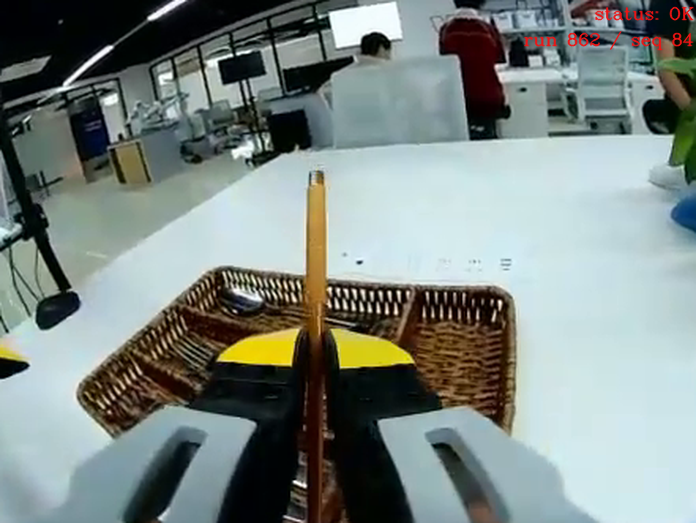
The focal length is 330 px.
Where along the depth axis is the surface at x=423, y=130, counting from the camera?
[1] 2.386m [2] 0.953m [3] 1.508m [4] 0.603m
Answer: 2
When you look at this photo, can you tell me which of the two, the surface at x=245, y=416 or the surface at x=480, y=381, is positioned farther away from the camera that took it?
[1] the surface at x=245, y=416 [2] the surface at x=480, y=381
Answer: 2
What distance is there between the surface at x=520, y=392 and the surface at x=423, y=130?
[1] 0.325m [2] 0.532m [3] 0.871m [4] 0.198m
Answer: 3
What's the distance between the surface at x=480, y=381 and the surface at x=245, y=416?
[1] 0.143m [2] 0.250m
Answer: 2
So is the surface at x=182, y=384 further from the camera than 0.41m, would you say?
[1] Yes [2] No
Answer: 2
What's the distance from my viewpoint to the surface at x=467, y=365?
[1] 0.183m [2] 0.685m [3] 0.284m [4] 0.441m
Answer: 3
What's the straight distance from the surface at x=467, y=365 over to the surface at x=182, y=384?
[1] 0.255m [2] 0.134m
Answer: 1
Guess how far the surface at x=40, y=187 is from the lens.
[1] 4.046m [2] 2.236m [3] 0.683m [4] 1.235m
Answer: 1
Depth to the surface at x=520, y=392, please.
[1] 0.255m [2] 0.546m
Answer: 1
